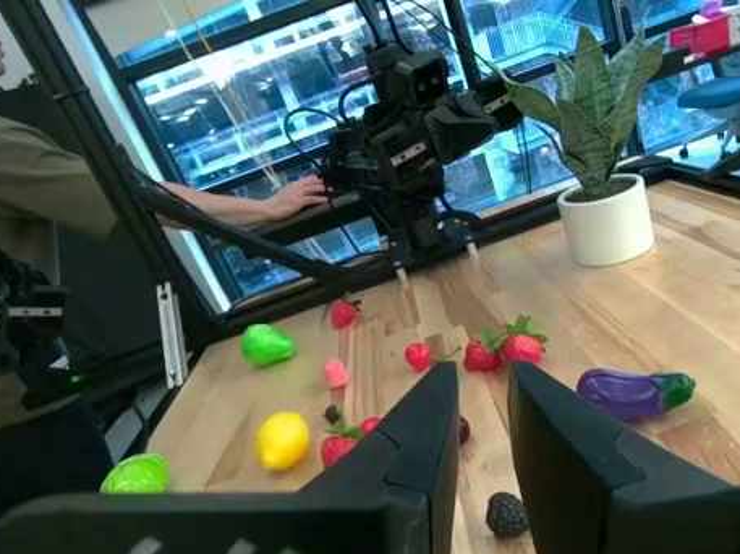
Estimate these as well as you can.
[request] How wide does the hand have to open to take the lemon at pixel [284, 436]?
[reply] Roughly 4.1 cm.
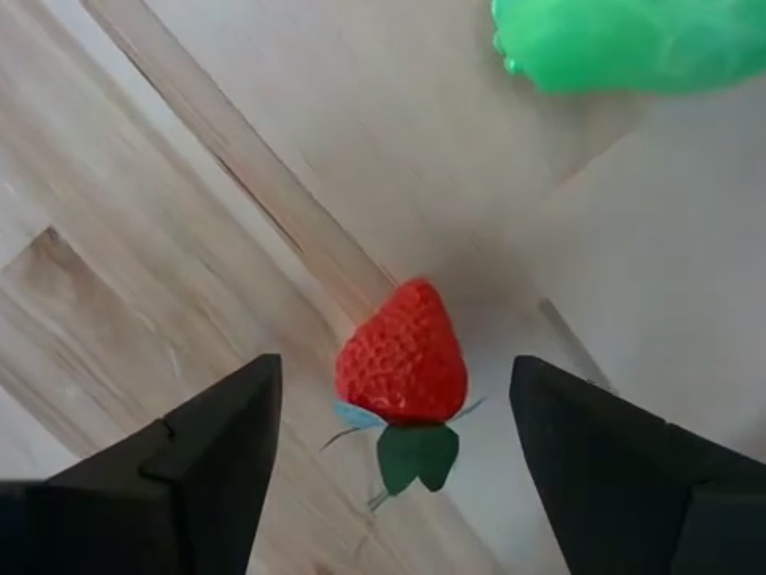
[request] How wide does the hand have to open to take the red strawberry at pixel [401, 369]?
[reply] Roughly 2.8 cm.
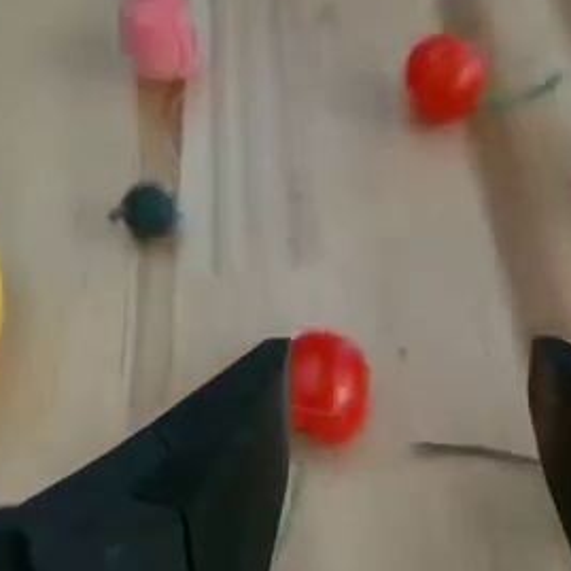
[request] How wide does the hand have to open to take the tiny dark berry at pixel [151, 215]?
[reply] Roughly 1.6 cm.
